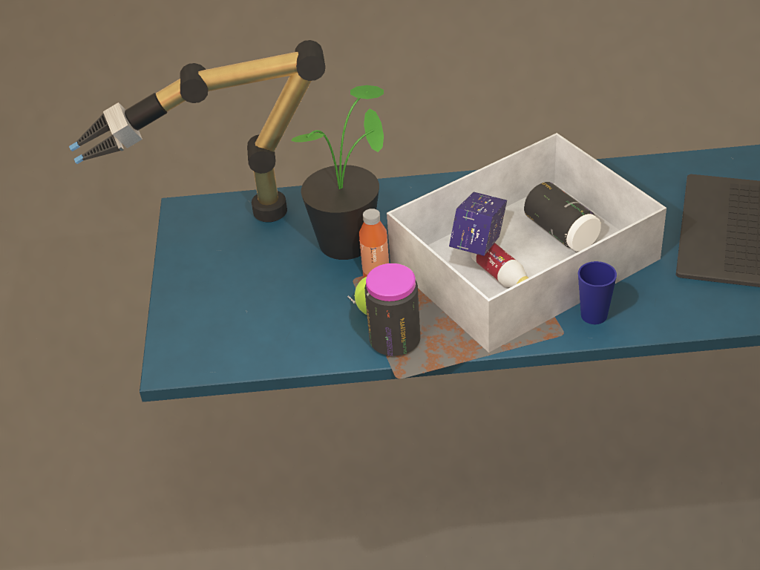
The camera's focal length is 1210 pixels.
Q1. is the surface at (18, 502) behind the box @ (477, 223) depth-wise
A1. Yes

Q2. is the jar @ (562, 216) behind the surface at (431, 76) depth-wise
A2. No

Q3. is the surface at (36, 449) behind the surface at (385, 270) depth-wise
A3. Yes

Q4. Compute the depth of the bottle @ (501, 266) in camera coordinates.
A4. That's 2.17 m.

Q5. How far away from the viewer does the surface at (652, 318) sit?
A5. The camera is 2.12 m from the surface at (652, 318).

Q6. Camera distance of the surface at (518, 261)?
A6. Approximately 2.25 m.

